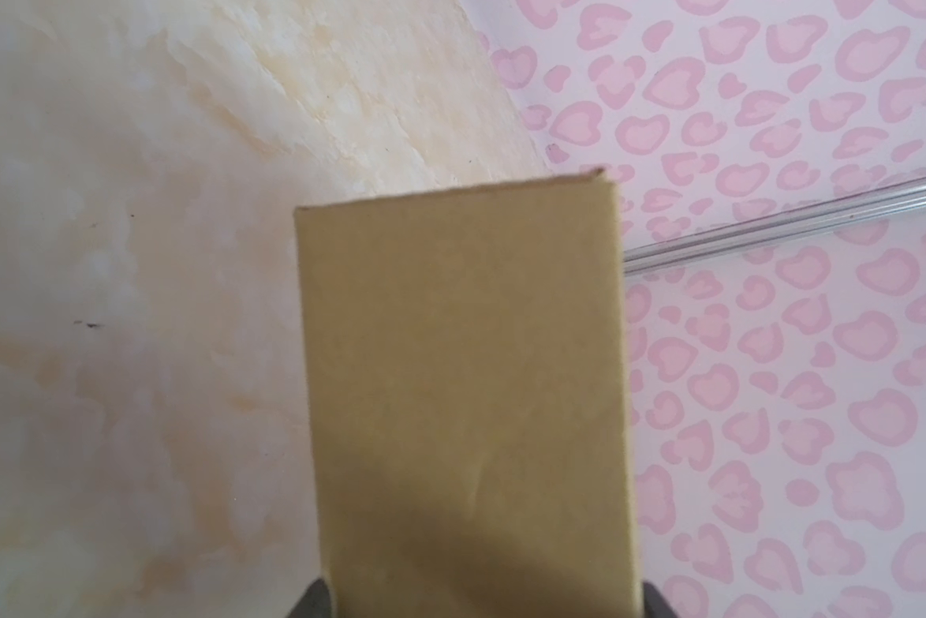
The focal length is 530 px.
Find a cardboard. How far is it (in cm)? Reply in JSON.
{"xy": [460, 291], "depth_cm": 7.8}
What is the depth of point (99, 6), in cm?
22.3
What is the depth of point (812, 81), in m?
0.67
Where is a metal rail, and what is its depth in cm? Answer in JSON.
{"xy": [770, 232], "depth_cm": 85.0}
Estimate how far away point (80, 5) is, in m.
0.21
